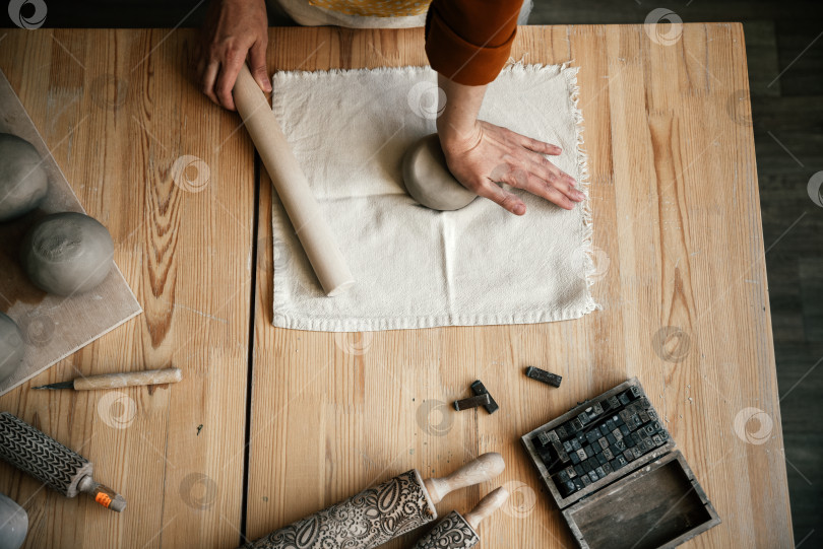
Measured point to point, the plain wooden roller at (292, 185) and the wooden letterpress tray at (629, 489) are 57.7 cm apart.
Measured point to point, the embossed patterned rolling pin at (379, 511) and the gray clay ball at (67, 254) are 47.9 cm apart.
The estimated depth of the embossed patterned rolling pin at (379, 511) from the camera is 87.1 cm.
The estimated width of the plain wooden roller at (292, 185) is 3.9 cm.
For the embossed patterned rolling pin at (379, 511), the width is 6.1 cm.
